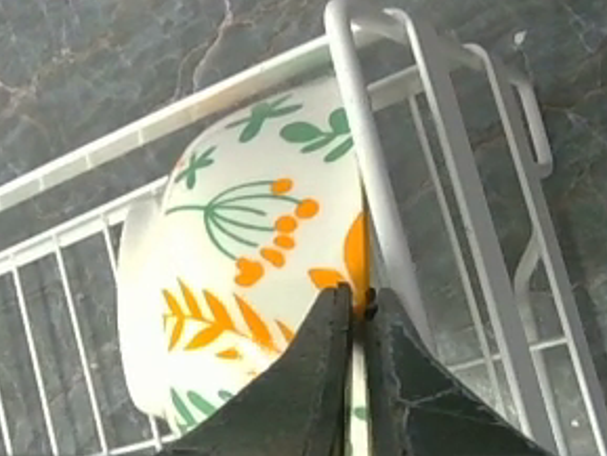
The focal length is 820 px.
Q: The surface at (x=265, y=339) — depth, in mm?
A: Maybe 158 millimeters.
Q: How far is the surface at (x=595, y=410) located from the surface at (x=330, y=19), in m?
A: My estimate is 0.17 meters.
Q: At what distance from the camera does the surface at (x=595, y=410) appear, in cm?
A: Maybe 26 centimeters.
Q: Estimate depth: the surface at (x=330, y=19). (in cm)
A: It's about 15 centimeters away.
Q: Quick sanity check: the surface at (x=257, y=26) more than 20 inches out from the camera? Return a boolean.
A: False
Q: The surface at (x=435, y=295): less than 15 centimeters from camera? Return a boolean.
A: False
